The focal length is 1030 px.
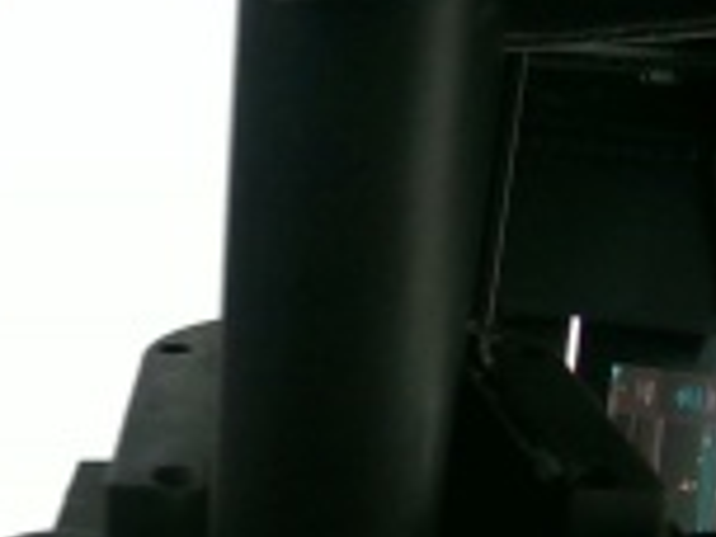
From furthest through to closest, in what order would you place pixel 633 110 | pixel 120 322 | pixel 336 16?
pixel 633 110, pixel 120 322, pixel 336 16

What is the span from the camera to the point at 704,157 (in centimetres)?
192.4

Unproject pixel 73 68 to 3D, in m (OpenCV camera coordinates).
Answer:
(-0.073, -0.051, 0.259)

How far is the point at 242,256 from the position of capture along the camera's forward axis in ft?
0.197

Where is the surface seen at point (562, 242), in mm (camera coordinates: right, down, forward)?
(328, -39, 1719)

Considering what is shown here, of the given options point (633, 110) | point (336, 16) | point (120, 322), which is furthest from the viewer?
point (633, 110)

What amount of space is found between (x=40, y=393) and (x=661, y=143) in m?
1.807

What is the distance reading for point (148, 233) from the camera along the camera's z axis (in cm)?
32.6

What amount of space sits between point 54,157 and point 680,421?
145.5 cm

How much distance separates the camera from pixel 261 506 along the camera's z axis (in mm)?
61

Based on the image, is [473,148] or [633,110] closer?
[473,148]

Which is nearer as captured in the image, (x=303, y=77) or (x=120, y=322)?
(x=303, y=77)

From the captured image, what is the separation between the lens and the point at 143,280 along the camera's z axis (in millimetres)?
327

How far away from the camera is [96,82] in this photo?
0.897 ft

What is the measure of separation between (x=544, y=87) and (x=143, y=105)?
1766mm

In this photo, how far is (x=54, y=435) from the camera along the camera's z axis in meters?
0.268

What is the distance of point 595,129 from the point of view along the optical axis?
76.31 inches

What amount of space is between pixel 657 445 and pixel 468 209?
1.594 m

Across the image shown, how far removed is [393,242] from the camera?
0.058 m

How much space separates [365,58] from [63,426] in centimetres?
23.8

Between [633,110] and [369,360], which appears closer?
[369,360]

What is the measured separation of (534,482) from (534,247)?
5.422 ft

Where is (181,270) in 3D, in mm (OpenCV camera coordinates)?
(-64, 1, 364)
